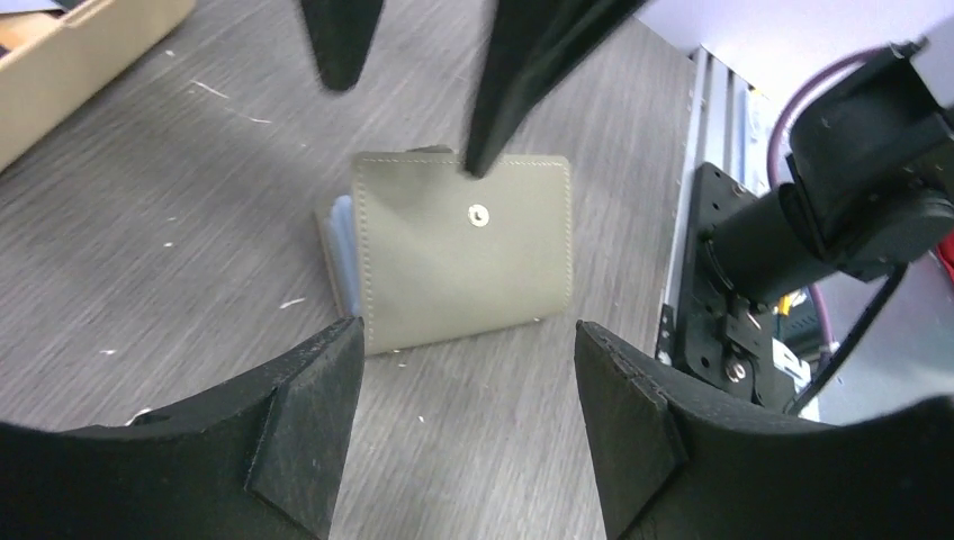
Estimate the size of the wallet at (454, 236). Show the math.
Actual span ~ 11.0 cm
Endpoints: (327, 261), (570, 215)
Apparent span = sqrt((570 - 327)**2 + (261 - 215)**2) = 247 px
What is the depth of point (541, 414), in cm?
22.2
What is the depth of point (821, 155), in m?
0.246
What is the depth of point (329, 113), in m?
0.250
